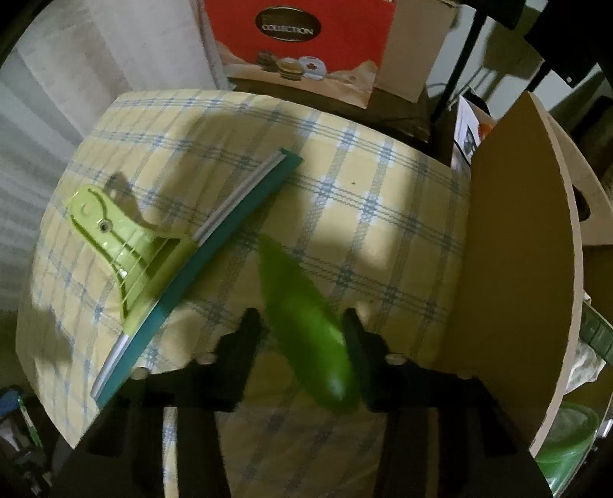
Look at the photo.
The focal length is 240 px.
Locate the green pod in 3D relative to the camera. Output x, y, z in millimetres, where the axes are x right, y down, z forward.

(2, 37, 126)

